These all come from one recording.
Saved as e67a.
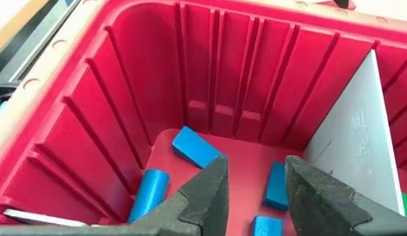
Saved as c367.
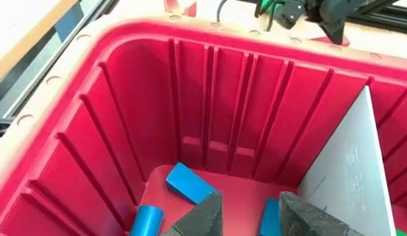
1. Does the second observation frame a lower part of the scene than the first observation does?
no
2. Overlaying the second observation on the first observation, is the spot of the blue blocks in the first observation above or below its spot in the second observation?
above
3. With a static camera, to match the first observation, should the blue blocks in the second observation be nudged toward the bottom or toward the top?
toward the top
